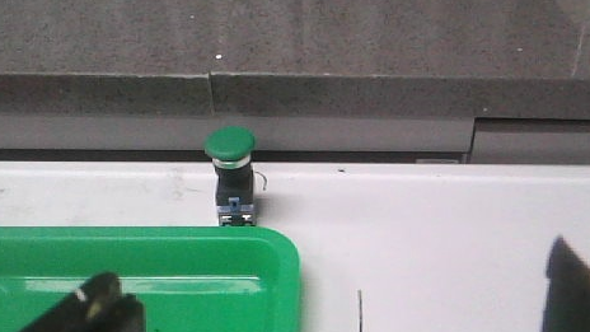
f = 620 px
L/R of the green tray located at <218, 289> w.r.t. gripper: left
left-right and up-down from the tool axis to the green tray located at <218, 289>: left 8.2 centimeters and down 18.5 centimeters
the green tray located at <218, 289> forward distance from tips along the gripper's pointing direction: 28.4 centimeters
